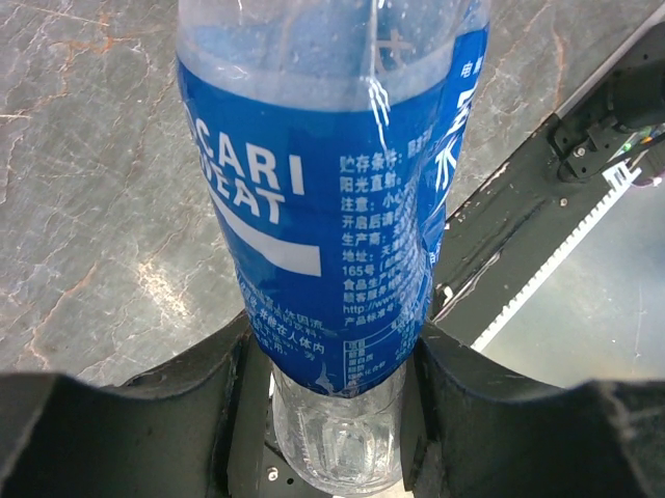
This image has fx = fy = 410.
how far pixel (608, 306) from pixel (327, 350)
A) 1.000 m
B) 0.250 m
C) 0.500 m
C)
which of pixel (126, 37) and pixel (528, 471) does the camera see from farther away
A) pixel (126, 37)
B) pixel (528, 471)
A)
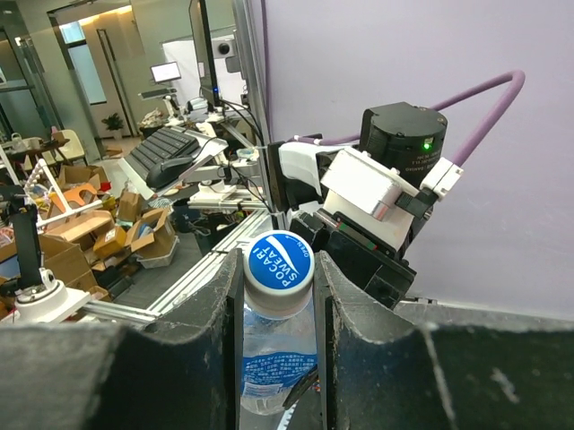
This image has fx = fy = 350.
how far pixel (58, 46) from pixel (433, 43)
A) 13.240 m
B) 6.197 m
B)
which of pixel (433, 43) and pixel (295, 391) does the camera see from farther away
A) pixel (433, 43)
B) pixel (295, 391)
A)
